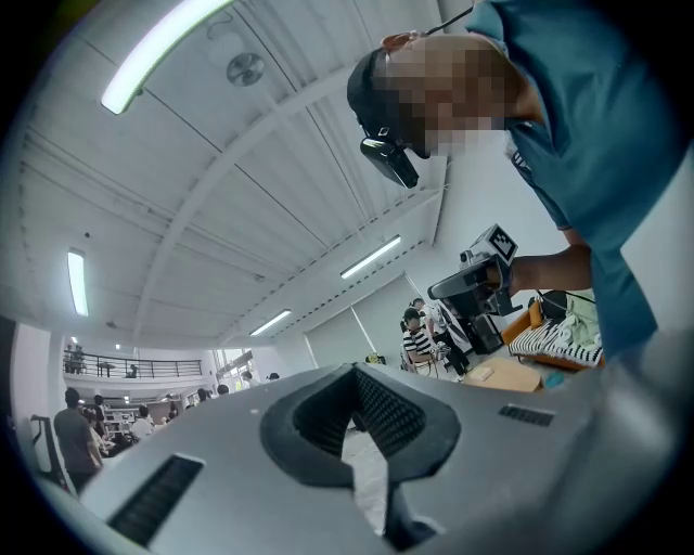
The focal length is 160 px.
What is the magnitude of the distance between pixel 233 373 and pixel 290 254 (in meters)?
5.61

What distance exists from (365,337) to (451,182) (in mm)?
3657

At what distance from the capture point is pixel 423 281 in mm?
3626

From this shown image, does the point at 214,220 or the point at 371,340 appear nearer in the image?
the point at 214,220

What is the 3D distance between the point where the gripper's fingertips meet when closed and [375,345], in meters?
4.13

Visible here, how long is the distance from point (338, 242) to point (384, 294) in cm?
208.9

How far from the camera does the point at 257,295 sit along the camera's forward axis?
8.537ft

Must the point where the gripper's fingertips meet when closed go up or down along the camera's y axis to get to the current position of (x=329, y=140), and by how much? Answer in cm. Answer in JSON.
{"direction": "up", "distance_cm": 122.1}

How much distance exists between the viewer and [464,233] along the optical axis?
2177 millimetres

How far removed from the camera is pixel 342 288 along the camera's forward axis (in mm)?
4022

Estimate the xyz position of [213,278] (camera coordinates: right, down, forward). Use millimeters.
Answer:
(-1752, -27, 1765)

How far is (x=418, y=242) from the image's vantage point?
362.4 cm

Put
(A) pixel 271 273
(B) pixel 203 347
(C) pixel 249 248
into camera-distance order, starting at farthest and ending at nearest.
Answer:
(B) pixel 203 347
(A) pixel 271 273
(C) pixel 249 248

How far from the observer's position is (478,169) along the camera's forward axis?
1.18 m

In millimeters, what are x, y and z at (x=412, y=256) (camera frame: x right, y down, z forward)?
(1589, -583, 3802)

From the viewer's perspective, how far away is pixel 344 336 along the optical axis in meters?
4.17

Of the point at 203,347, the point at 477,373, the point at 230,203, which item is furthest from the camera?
the point at 203,347

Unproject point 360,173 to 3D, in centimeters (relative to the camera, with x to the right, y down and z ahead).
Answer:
(13.5, -111.7, 152.6)

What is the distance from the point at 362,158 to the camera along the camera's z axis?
137.0 cm

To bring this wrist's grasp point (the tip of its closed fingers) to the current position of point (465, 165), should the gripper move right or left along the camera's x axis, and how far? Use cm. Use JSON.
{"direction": "right", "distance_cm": 126.2}

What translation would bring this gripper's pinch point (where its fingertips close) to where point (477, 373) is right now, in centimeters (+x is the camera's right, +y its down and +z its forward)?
(104.9, 70.8, 89.5)

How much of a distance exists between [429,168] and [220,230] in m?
2.50

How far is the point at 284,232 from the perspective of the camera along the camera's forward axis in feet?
5.89

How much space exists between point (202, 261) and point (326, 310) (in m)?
3.24

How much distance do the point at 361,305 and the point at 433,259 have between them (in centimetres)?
210.5

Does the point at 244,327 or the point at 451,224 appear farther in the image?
the point at 244,327

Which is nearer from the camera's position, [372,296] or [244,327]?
[244,327]
